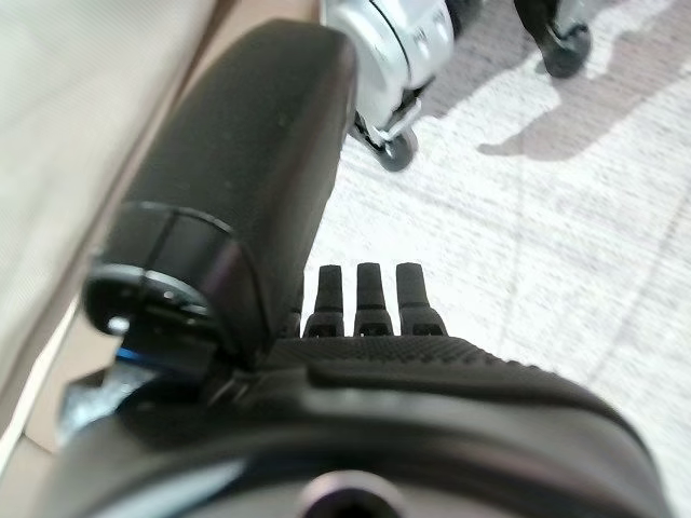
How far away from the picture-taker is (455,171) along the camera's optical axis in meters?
0.541

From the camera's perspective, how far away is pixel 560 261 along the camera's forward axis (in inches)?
20.49

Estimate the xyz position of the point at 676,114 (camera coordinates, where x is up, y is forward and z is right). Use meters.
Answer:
(0.216, 0.481, 0.542)

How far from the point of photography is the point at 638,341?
0.505m

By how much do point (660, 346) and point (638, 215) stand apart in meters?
0.208

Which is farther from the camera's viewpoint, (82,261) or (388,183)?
(388,183)

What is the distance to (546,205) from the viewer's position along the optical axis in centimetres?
52.0

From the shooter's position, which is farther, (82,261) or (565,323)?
(565,323)

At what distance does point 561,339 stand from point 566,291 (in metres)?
0.077

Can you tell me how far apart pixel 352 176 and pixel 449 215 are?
177 mm

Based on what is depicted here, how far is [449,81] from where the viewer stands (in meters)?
0.537

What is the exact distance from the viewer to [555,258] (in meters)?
0.522

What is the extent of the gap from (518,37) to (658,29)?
20.4 centimetres

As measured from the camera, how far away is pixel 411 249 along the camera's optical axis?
56.2 cm

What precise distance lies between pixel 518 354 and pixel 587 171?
311 mm

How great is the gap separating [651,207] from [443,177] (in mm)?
312

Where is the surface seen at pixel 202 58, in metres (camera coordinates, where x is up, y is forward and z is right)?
(0.223, 0.368, -0.131)

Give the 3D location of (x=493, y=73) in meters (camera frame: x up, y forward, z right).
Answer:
(0.294, 0.525, 0.280)

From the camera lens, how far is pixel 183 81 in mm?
366

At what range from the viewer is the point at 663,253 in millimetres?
493
